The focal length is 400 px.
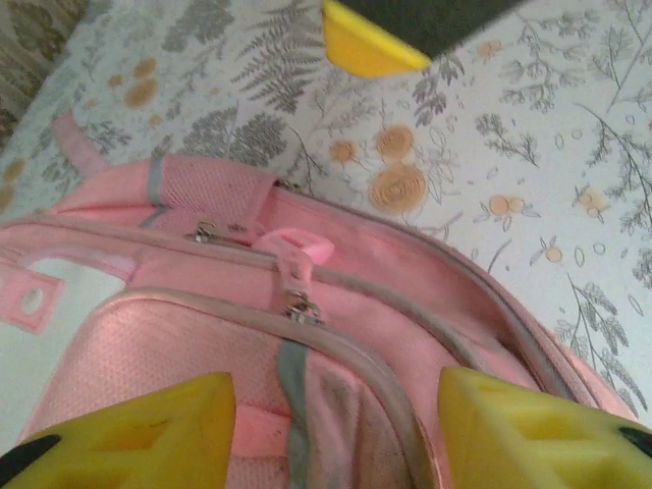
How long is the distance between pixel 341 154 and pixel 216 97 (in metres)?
0.15

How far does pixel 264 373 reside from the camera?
12.0 cm

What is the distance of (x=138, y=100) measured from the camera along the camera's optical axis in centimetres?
40.6

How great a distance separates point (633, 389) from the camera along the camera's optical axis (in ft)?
0.60

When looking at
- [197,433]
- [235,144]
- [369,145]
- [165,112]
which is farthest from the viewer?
[165,112]

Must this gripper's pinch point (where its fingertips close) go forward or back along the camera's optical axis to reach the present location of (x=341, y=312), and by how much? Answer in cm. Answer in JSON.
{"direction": "forward", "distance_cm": 4.4}

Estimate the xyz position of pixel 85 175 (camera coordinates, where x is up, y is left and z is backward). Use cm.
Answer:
(6.6, 23.4, -37.6)

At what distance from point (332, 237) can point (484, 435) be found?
0.488 feet

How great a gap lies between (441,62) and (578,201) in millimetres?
151

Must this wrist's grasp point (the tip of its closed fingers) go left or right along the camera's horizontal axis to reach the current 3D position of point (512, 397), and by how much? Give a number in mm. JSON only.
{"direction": "right", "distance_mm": 33}

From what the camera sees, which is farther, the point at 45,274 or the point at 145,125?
the point at 145,125

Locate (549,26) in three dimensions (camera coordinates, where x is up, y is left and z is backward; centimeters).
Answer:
(16.1, -16.2, -28.9)

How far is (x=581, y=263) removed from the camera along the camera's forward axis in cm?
21.2

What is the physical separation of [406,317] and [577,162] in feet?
0.58

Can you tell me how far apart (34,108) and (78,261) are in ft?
1.31

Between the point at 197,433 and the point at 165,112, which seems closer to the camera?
the point at 197,433

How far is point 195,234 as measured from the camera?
20.1 cm

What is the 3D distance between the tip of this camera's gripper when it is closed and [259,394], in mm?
36

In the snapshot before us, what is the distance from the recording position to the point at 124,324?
0.467 feet

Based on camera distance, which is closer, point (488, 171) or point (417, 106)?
point (488, 171)

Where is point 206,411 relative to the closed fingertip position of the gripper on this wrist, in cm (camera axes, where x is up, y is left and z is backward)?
(0.2, 2.6, 1.8)

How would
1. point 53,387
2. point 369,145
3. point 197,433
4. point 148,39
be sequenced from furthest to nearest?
point 148,39 → point 369,145 → point 53,387 → point 197,433

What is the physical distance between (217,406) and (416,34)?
0.10 metres

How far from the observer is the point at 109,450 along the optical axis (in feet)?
0.21

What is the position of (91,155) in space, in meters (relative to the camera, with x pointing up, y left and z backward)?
(0.089, 0.235, -0.389)

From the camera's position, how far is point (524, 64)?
0.923 ft

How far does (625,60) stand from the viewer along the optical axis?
10.15 inches
